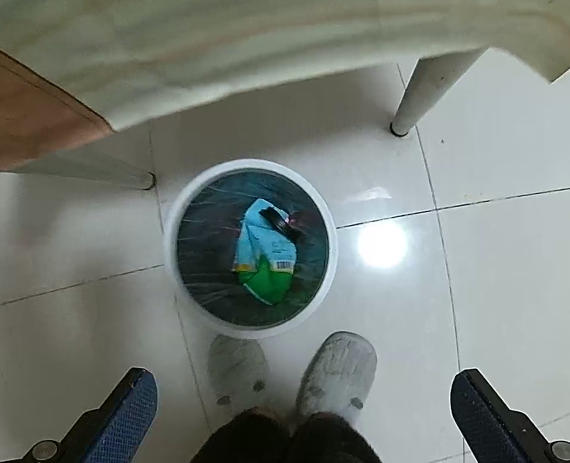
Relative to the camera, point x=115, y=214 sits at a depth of 808 mm.
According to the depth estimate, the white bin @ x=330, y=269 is 459 mm from the camera.
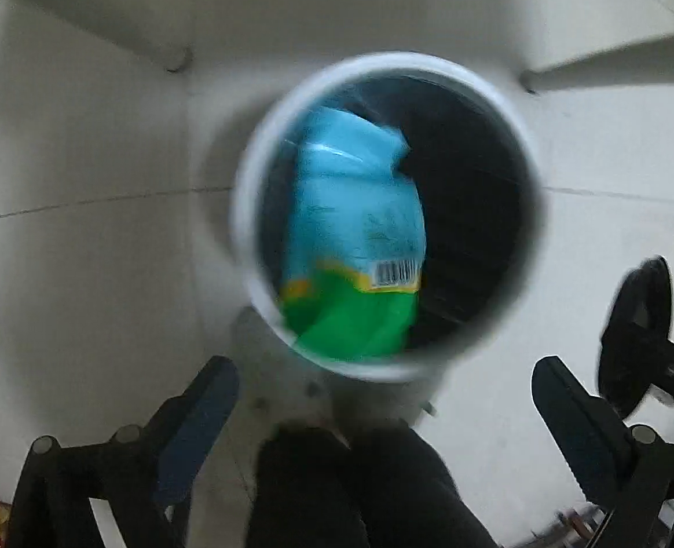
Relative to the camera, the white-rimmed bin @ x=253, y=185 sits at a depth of 265 mm.
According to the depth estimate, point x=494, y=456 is 756 mm from the camera.
